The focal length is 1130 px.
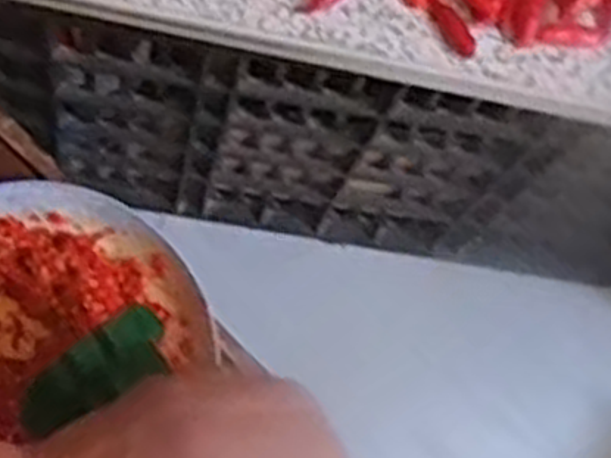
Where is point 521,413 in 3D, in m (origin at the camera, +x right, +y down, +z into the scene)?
(0.153, 0.133, 0.828)

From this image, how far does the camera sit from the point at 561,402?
0.832 m

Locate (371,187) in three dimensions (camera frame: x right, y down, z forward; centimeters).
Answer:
(4.4, -2.7, 79.4)

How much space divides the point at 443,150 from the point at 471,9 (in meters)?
0.150

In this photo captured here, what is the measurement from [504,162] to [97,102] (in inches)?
9.88

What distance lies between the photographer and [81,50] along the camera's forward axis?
2.103 ft

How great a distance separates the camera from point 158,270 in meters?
0.615

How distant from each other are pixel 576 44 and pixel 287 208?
300 millimetres

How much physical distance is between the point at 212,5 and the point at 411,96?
0.437ft

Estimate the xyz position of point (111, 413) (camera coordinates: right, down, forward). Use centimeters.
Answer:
(-7.9, 7.5, 45.3)

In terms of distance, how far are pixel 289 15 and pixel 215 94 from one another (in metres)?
0.109

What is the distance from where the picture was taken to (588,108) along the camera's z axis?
23.10 inches

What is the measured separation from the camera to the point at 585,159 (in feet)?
2.291

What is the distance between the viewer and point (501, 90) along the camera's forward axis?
22.92 inches

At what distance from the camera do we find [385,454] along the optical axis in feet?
2.669

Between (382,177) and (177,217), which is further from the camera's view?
(177,217)

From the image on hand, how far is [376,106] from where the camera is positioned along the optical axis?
65.6cm

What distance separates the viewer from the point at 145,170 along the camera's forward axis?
81.2 centimetres

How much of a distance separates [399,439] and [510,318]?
0.393 feet
